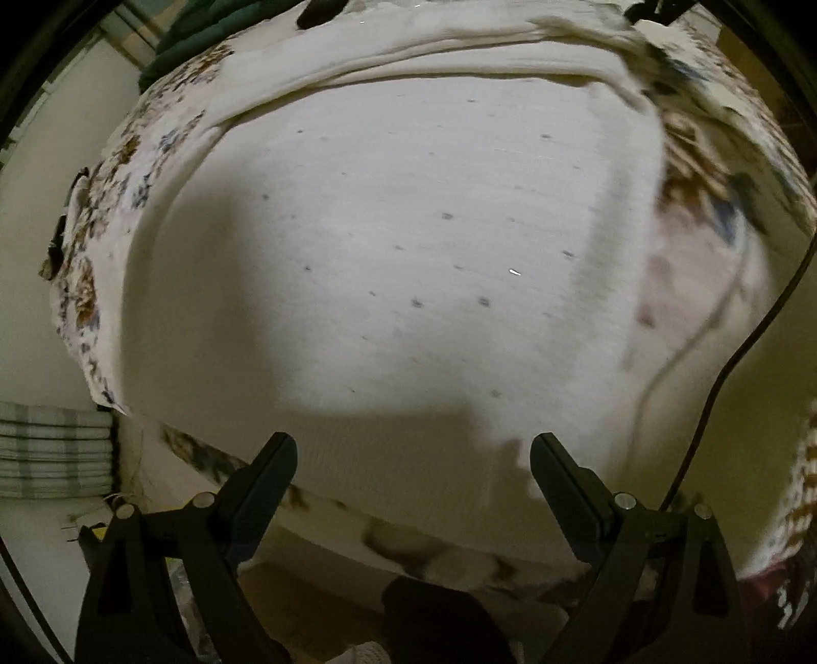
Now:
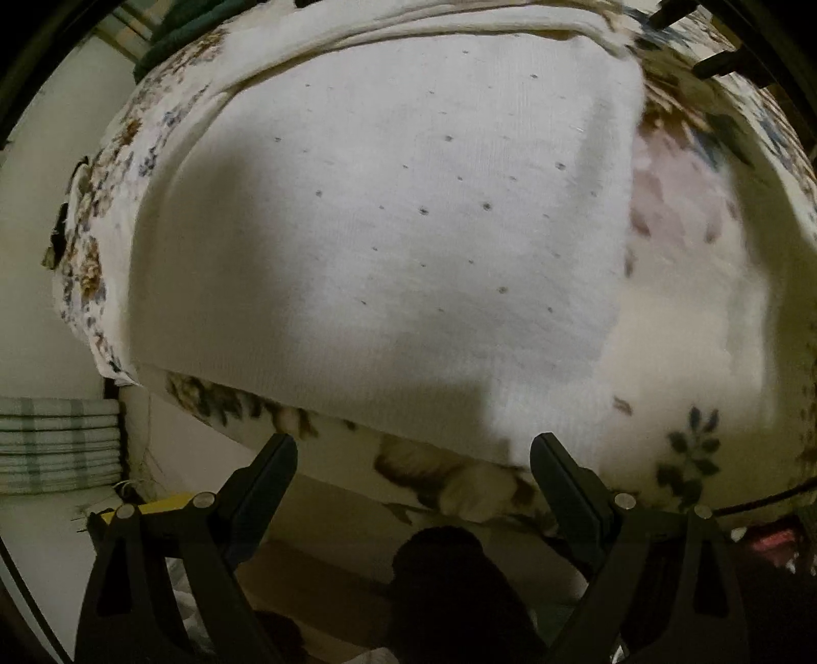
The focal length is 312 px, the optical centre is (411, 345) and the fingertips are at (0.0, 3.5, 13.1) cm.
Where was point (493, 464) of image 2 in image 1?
[474, 550]
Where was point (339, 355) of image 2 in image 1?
[329, 441]
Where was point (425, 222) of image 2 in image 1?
[418, 317]
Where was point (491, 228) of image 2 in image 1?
[488, 326]
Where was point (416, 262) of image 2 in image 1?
[408, 358]
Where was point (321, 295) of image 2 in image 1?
[310, 378]
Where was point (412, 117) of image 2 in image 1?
[410, 185]
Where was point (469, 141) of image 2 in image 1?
[469, 221]
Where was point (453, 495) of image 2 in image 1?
[437, 570]
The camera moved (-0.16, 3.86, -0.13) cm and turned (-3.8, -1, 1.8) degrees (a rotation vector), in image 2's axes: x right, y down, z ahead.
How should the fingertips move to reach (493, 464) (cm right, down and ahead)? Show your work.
In image 1: (474, 550)
Lens distortion: too large to triangulate
Depth by eye: about 15.0 cm
Right of the camera: about 4.3 cm
Down from the camera: about 6.2 cm
From the fingertips = (right, down, depth) - fingertips = (4.3, 6.2, 15.0) - (0.0, 3.5, 13.1) = (4.3, 2.7, 1.9) cm
Between the fingers? no
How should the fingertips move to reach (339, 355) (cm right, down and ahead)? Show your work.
In image 1: (329, 441)
Lens distortion: too large to triangulate
Depth by eye: about 16.7 cm
Right of the camera = (x - centre x) * depth / focal length = (339 - 411) * 16.7 / 312 = -3.9 cm
Down from the camera = (y - centre y) * depth / focal length = (355 - 345) * 16.7 / 312 = 0.5 cm
From the fingertips = (right, down, depth) - fingertips = (-3.9, 0.5, 16.7) - (0.0, 3.5, 13.1) = (-3.9, -3.0, 3.6) cm
Between the fingers? no
